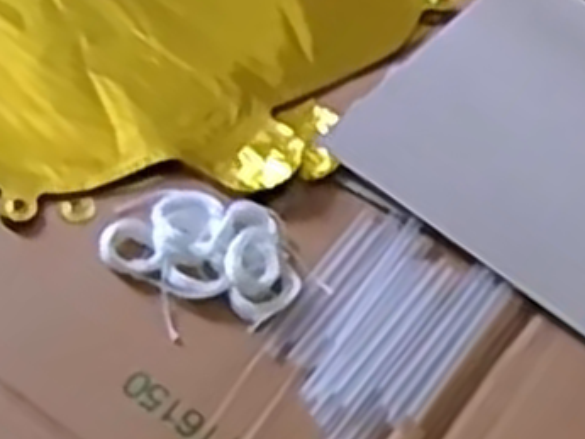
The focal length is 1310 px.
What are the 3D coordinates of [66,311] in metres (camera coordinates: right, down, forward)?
(-0.091, 0.037, 0.524)

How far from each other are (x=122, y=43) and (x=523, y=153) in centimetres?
18.8

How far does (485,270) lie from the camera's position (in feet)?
1.839

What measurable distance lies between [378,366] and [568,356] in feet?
0.251

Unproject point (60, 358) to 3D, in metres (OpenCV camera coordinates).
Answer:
(-0.092, 0.055, 0.512)

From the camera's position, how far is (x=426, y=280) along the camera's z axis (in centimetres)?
55.4

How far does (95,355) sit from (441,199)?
0.169m

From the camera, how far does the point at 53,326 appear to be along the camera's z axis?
20.50 inches

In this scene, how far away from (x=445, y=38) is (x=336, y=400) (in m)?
0.207

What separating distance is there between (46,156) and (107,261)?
6.4 cm

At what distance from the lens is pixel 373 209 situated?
1.882 feet

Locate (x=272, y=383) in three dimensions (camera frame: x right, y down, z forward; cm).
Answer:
(-0.8, 6.5, 51.8)

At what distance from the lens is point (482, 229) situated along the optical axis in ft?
1.891

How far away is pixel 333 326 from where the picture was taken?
533mm

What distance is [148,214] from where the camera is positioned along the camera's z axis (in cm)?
55.1

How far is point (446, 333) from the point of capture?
0.540 m

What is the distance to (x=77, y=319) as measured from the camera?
52.2cm
